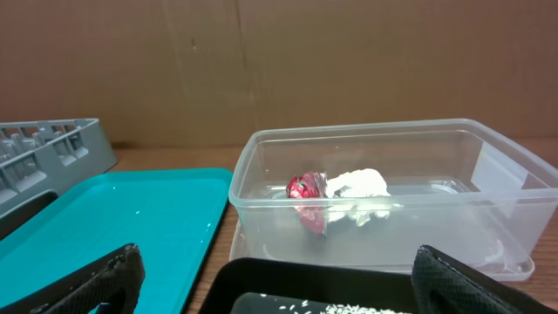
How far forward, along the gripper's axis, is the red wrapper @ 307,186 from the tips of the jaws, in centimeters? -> 27.1 cm
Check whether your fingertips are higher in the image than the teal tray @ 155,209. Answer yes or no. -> no
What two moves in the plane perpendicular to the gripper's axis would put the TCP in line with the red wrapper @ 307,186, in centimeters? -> 4.1 cm right and 13.1 cm down
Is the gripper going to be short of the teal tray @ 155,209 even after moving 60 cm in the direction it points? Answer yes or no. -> no
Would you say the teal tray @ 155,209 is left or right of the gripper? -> left
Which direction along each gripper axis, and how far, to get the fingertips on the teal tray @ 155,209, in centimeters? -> 19.3 cm left, 19.1 cm down and 29.6 cm forward
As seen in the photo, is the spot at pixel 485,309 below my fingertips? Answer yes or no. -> yes
